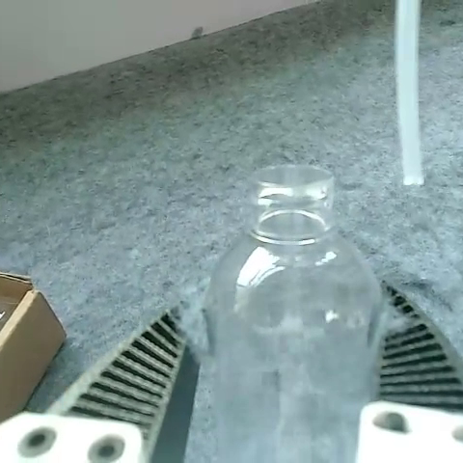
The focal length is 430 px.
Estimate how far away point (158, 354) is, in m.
0.106
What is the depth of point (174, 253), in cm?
25.7
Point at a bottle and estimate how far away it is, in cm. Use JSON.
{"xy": [289, 385], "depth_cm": 11.6}
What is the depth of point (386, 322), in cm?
10.5
